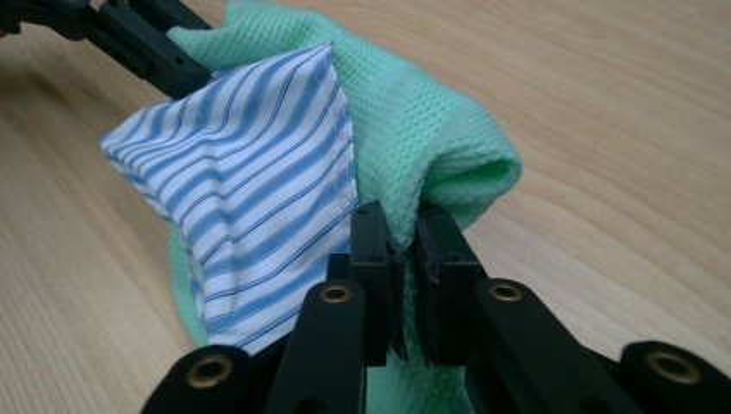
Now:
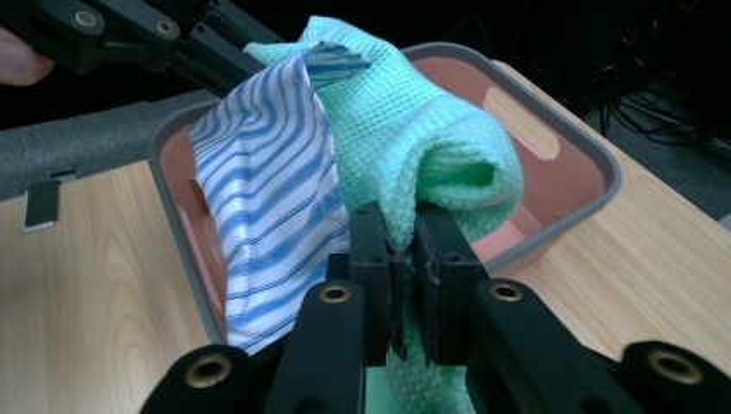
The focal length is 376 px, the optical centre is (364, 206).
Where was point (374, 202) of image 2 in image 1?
moved
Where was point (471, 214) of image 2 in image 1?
moved
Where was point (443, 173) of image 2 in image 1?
moved
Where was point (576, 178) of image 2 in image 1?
out of view
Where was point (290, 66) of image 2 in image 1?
moved
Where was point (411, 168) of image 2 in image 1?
moved
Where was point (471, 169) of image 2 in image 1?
moved
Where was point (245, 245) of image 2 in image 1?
moved
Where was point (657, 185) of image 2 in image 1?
out of view
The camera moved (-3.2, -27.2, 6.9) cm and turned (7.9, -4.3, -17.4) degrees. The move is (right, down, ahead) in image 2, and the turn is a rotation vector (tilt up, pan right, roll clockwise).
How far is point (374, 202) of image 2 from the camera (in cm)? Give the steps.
In image 1: it moved, so can't triangulate
Depth by eye ≈ 10.8 cm
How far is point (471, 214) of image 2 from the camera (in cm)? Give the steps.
In image 1: it moved, so can't triangulate
Depth by eye ≈ 11.7 cm
